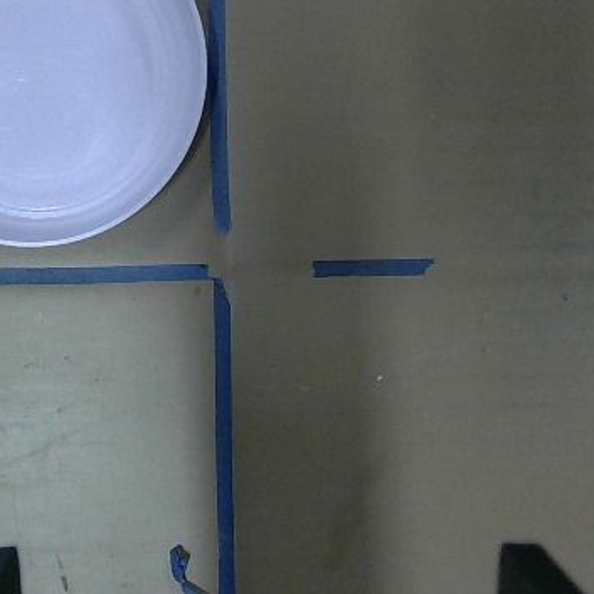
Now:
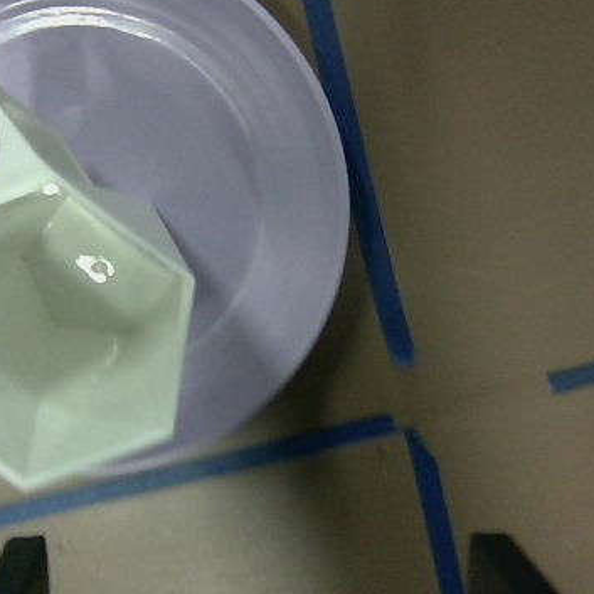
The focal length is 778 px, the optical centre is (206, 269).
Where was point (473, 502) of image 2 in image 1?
[249, 340]
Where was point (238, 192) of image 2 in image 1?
[140, 90]
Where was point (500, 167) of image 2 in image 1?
[308, 117]
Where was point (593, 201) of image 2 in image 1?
[362, 152]
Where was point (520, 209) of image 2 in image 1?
[316, 147]
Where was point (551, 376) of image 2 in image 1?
[315, 264]
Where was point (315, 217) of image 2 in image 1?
[184, 114]
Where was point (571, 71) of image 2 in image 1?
[362, 67]
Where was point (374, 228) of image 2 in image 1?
[222, 136]
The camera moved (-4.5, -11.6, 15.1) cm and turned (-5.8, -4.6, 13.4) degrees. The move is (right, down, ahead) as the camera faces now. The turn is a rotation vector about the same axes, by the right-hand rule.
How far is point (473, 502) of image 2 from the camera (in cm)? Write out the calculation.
Match in image 1: (249, 340)
Lens distortion: small
Corrected for the turn = (249, 340) rotated by (5.8, 4.6, -13.4) degrees = (318, 243)
Shift in y = 243 - 502 = -259 px
Pixels from centre = 243 - 269 = -26 px
Depth = (focal length * move down - pixels from centre * move ahead) / shift = (778 * (-11.6) - (-26) * 15.1) / (-259) = (-9024.8 - (-392.6)) / (-259) = -8632.2 / (-259) = 33.3 cm
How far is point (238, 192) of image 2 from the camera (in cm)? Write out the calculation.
Match in image 1: (140, 90)
Lens distortion: small
Corrected for the turn = (140, 90) rotated by (5.8, 4.6, -13.4) degrees = (151, 20)
Shift in y = 20 - 192 = -172 px
Pixels from centre = 20 - 269 = -249 px
Depth = (focal length * move down - pixels from centre * move ahead) / shift = (778 * (-11.6) - (-249) * 15.1) / (-172) = (-9024.8 - (-3759.9)) / (-172) = -5264.9 / (-172) = 30.6 cm
